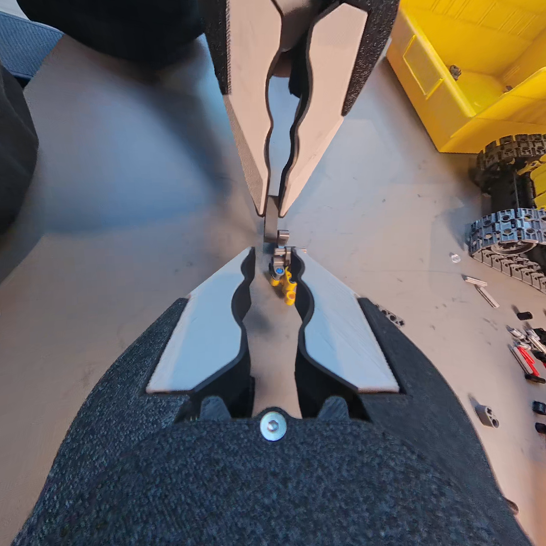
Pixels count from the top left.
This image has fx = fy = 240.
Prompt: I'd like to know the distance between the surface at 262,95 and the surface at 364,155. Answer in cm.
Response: 18.0 centimetres

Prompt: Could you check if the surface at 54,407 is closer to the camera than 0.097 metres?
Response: no

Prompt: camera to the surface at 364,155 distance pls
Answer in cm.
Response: 25.7 centimetres

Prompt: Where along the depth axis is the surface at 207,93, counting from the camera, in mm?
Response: 230 millimetres

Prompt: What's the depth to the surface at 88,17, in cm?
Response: 20.1 centimetres

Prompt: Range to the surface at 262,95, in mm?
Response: 118 millimetres

